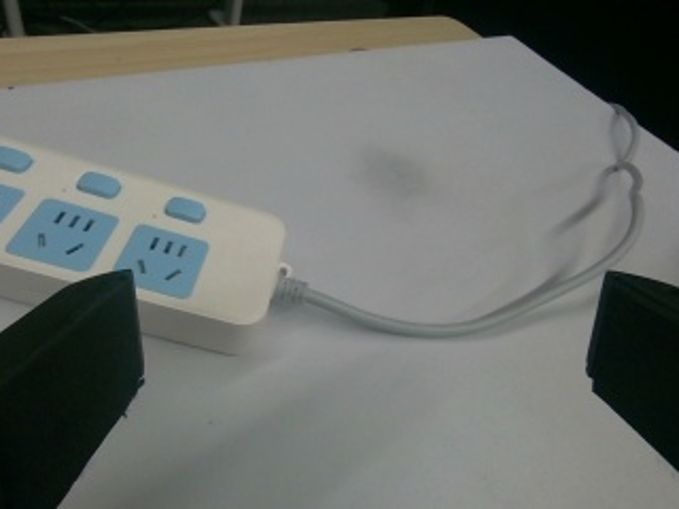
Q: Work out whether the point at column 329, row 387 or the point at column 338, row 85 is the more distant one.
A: The point at column 338, row 85.
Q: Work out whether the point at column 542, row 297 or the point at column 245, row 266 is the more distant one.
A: The point at column 542, row 297.
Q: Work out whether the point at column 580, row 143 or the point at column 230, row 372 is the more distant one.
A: The point at column 580, row 143.
